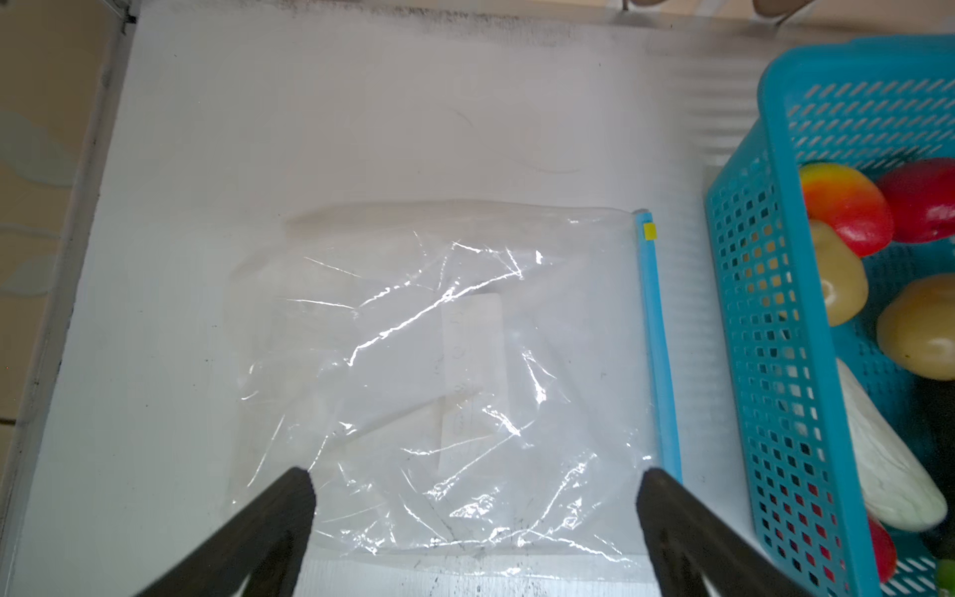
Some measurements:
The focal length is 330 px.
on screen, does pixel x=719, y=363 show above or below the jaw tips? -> above
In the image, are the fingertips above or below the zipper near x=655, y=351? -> below
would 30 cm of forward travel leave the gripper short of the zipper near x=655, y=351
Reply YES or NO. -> NO
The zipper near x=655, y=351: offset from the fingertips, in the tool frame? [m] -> 0.151 to the right / 0.072 down / 0.164 forward
